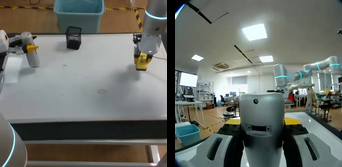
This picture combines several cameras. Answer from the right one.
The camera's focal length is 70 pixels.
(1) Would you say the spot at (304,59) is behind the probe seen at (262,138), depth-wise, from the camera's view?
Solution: Yes
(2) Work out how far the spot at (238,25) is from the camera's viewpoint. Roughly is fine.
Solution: 141 cm
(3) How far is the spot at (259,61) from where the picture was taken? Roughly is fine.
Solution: 374 cm
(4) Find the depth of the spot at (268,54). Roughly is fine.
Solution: 304 cm
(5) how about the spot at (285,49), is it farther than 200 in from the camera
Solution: No
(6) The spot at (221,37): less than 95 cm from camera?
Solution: No
